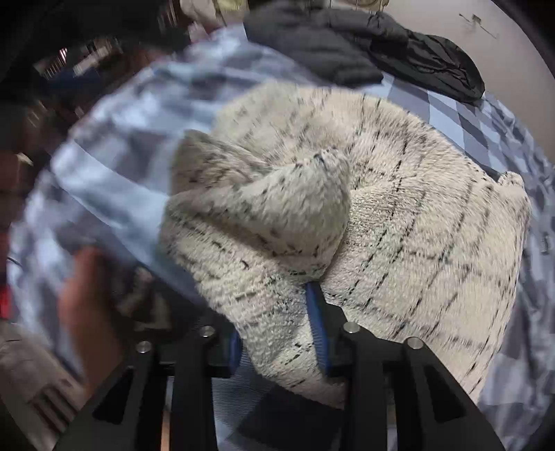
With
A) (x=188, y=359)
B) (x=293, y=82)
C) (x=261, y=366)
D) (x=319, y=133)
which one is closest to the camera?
(x=188, y=359)

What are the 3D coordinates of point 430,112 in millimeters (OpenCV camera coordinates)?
(208, -170, 197)

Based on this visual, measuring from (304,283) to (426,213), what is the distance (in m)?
0.10

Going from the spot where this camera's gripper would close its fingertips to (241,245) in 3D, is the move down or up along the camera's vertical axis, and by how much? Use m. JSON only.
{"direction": "up", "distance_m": 0.032}

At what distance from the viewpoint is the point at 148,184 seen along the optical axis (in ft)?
0.51

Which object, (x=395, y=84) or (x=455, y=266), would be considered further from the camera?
(x=395, y=84)

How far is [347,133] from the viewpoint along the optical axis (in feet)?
0.45

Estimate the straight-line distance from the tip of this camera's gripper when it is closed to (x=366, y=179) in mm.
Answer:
94

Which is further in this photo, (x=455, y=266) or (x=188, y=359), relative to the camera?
(x=455, y=266)

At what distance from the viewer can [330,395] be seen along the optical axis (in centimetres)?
8.5

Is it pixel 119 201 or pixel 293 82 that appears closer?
pixel 119 201

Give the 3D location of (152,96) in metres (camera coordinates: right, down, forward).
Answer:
(-0.170, -0.189, 0.204)

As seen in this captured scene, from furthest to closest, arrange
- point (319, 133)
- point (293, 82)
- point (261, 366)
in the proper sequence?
point (293, 82) → point (319, 133) → point (261, 366)

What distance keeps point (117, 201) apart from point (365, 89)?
0.29 meters

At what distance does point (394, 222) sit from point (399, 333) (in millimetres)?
69

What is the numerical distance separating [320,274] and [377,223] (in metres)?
0.05

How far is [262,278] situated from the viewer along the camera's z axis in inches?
4.13

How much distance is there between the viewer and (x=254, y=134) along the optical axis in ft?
0.47

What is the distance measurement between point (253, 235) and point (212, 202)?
28 mm

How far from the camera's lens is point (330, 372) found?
65 mm

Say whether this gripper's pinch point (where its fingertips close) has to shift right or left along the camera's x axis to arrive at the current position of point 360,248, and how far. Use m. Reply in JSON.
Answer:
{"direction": "right", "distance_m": 0.047}

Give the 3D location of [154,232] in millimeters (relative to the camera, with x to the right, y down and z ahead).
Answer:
(-91, -3, 138)

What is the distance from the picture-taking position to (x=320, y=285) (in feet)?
0.38

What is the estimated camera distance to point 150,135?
182mm

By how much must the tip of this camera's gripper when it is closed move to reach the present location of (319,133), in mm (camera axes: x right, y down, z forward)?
(29, -111, 10)

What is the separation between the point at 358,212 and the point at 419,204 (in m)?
0.05

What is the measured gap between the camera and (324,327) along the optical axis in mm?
83
